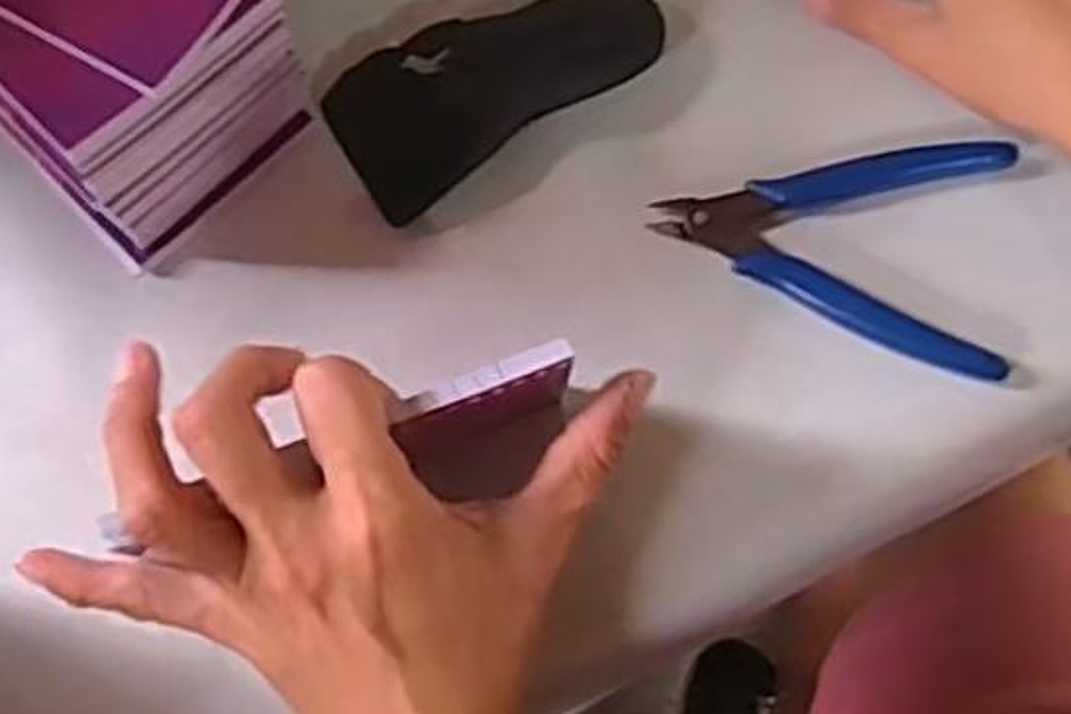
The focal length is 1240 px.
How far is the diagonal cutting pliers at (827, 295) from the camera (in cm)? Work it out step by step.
Edges: (653, 209), (1009, 379)
Actual size across the view ≈ 13.5 cm
Size in pixels = √((1009 − 653)² + (379 − 209)²) = 395 px
Distance from the camera = focal length × actual size ÷ size in pixels = 1240 × 13.5 ÷ 395 = 42.4 cm
